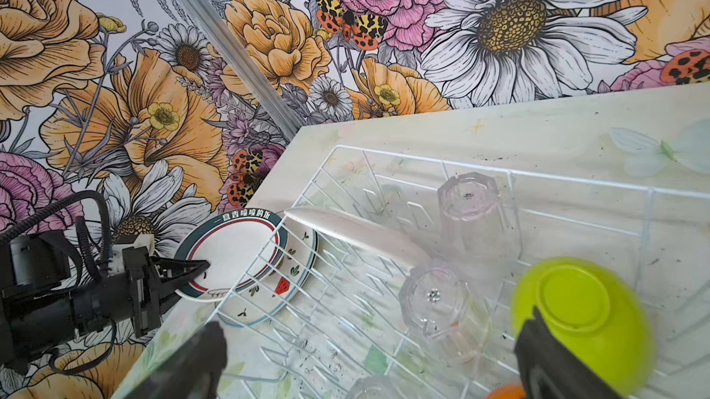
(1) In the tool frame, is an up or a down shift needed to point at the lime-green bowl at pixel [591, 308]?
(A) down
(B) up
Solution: A
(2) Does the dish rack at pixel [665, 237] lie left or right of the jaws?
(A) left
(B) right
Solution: B
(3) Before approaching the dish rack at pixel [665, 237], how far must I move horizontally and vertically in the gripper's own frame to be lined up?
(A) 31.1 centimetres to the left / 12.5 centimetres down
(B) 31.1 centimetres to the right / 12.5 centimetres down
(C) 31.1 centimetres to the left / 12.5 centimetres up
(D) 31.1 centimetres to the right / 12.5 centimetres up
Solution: B
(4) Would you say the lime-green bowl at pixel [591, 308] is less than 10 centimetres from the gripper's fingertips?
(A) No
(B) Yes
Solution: A
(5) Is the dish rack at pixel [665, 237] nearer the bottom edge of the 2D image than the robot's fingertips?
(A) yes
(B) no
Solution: B
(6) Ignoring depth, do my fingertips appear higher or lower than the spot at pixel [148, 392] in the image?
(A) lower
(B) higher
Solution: B
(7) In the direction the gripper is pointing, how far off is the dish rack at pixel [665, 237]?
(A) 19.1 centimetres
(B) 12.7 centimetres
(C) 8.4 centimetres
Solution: A
